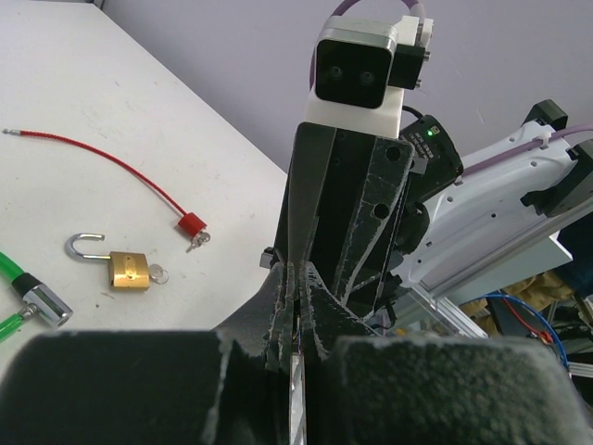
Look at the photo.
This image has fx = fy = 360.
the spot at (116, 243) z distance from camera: 438 mm
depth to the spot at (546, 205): 415 mm
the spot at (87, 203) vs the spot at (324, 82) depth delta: 238 mm
